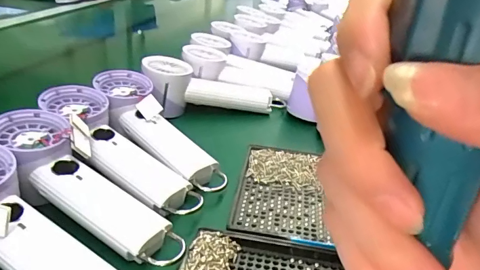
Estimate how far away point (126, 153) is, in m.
0.360
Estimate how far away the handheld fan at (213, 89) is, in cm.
53.8
